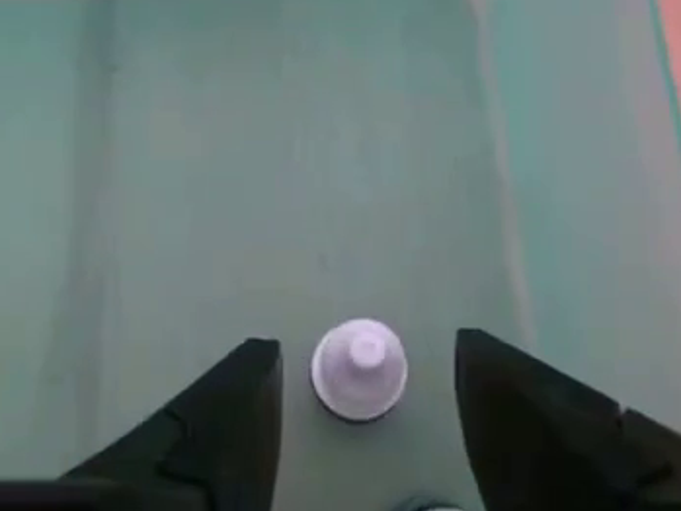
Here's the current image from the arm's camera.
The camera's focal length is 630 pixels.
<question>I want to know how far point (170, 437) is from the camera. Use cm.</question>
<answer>6.6</answer>
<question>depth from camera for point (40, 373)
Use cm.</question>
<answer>14.6</answer>
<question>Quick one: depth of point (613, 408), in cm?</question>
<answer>7.7</answer>
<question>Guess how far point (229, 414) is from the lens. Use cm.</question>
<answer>7.2</answer>
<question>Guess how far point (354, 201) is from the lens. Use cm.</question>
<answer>16.1</answer>
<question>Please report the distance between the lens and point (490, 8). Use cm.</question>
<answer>17.9</answer>
